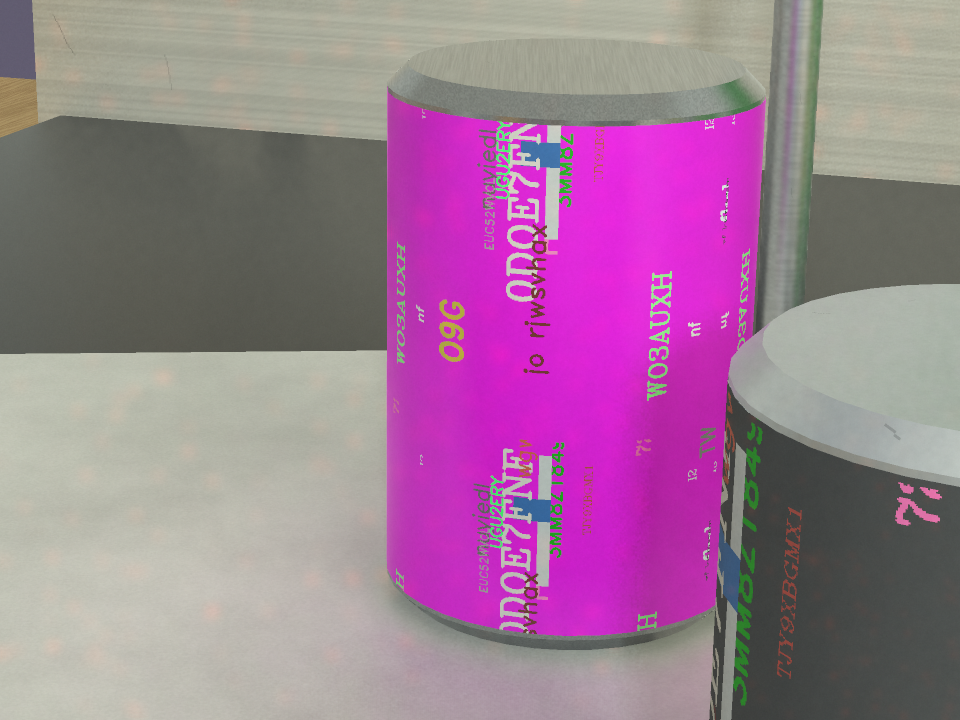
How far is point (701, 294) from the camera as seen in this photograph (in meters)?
0.39

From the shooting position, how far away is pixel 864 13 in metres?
0.85

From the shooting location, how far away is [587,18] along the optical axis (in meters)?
0.88

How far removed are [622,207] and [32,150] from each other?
0.56 m

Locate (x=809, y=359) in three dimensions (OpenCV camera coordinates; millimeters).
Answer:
(41, 0, 254)

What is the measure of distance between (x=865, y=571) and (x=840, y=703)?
17 millimetres

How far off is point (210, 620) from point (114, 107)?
0.58 metres

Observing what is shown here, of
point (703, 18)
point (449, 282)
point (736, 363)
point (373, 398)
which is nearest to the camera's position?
point (736, 363)

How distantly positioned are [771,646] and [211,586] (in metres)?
0.20

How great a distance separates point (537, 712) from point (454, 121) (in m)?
0.11

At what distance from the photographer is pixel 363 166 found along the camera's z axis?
0.87 metres

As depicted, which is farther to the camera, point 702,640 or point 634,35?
point 634,35

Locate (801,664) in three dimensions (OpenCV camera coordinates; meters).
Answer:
(0.038, 0.036, 0.246)

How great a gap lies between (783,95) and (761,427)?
34.0cm

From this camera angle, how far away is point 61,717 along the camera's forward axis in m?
0.38

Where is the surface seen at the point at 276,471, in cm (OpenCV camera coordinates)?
(-4.9, 2.7, 49.8)

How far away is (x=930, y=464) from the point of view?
229 millimetres

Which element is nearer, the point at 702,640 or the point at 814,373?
the point at 814,373

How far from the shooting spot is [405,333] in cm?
40.2

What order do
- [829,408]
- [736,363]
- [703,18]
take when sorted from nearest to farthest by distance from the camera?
[829,408], [736,363], [703,18]

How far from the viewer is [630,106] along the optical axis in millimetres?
372

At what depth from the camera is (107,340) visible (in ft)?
2.07
